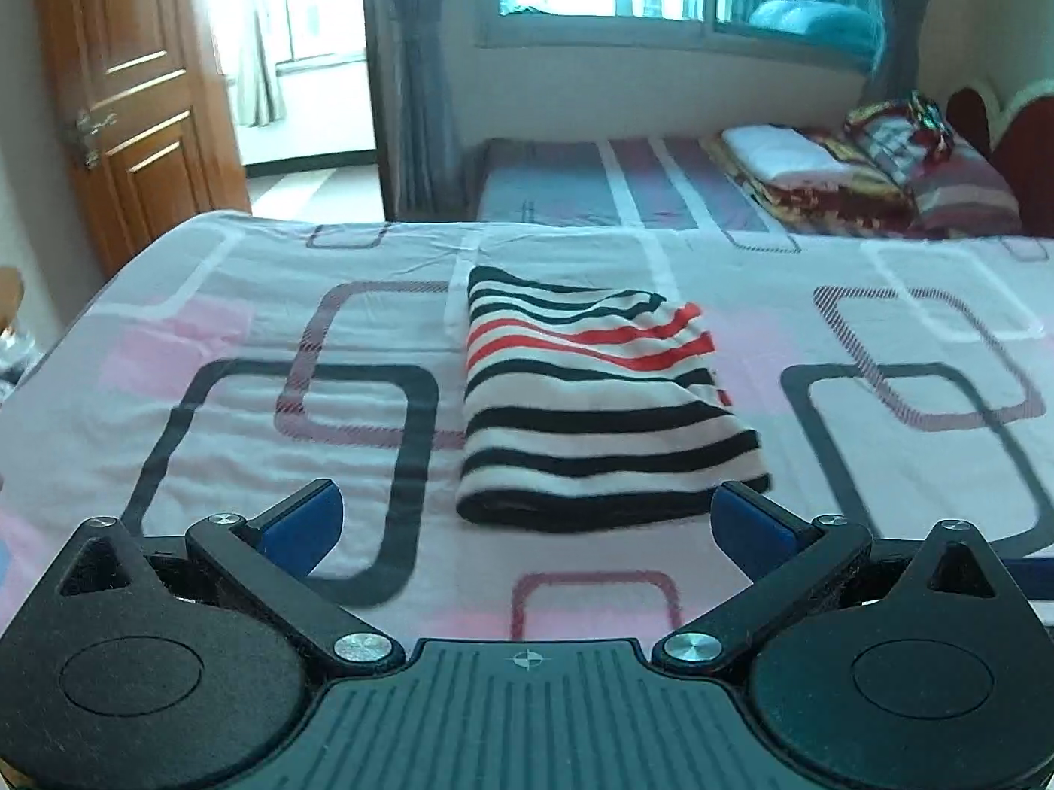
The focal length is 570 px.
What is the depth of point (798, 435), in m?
0.449
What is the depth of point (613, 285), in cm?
64.8
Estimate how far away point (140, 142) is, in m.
1.544
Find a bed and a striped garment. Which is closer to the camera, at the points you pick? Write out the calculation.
Bed: pixel (152, 312), depth ~ 55.8 cm
Striped garment: pixel (596, 408), depth ~ 41.4 cm
Comparison: 41.4 < 55.8
Closer to the camera: striped garment
